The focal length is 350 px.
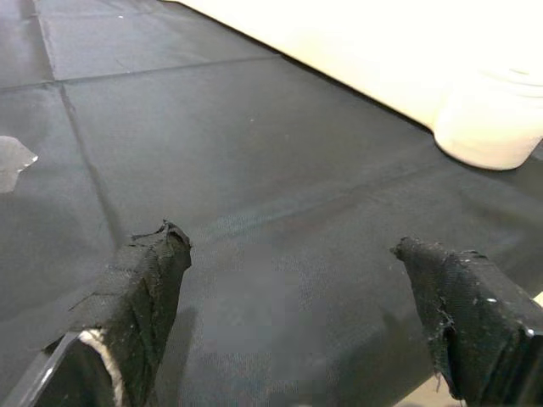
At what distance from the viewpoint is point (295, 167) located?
0.21m

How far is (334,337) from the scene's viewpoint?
0.13 meters

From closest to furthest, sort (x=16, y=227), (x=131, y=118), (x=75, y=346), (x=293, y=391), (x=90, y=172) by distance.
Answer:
(x=75, y=346), (x=293, y=391), (x=16, y=227), (x=90, y=172), (x=131, y=118)

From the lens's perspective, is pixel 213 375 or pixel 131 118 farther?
pixel 131 118

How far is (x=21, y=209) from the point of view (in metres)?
0.17

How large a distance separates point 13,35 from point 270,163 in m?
0.32

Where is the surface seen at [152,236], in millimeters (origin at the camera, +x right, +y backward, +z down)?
(-32, -93, 9)

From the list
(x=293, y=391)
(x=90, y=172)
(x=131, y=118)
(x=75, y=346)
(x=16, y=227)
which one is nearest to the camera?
(x=75, y=346)

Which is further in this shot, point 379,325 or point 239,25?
point 239,25

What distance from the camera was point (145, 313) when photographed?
7.3 cm

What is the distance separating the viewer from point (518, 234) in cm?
17.9

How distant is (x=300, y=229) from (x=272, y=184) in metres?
0.04

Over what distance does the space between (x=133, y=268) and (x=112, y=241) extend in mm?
95

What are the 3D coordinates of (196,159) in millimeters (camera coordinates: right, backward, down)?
(-46, -211, -27)

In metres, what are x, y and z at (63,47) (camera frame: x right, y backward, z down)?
(-0.199, -0.330, -0.151)

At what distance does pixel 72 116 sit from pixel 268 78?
0.16 metres

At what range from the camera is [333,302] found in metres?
0.14

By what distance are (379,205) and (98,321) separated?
0.16m

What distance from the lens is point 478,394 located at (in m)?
0.07

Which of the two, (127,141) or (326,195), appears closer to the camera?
(326,195)

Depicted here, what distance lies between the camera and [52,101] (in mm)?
253

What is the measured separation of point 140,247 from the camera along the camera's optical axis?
0.275ft

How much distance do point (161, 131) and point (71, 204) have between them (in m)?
0.08
